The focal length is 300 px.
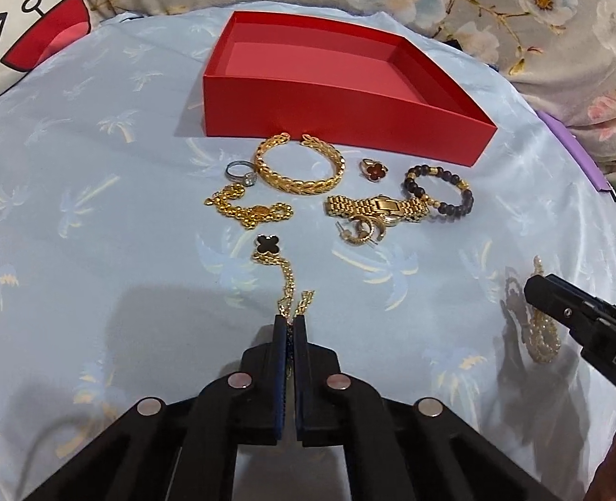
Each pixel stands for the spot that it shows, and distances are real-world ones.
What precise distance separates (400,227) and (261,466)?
151 mm

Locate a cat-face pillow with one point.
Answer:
[3,41]

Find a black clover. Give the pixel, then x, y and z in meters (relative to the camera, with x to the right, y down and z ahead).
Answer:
(269,247), at (-0.019, -0.001, 0.149)

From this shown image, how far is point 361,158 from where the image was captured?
0.211 metres

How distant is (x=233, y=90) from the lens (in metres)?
0.165

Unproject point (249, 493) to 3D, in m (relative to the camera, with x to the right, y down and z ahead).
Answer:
(-0.021, 0.097, 0.085)

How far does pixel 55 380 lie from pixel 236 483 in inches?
3.66

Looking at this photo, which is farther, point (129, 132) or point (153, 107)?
point (153, 107)

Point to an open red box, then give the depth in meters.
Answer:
(328, 64), 0.308 meters

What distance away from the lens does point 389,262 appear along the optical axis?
16.0cm

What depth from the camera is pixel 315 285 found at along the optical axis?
0.144 metres

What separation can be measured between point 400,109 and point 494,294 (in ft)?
0.469

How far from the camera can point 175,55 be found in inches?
10.54

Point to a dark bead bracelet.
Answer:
(438,189)

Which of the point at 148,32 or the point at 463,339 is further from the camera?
the point at 148,32

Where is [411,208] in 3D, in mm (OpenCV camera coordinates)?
(67, -27, 180)

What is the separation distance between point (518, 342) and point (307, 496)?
151mm

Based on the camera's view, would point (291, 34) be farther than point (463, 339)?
Yes

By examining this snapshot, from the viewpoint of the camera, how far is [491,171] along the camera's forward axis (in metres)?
0.251

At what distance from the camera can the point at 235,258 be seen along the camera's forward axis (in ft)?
0.470

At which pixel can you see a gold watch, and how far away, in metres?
(376,208), 0.175 metres

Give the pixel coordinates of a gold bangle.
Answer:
(299, 165)

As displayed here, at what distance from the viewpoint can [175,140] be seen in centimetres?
18.5
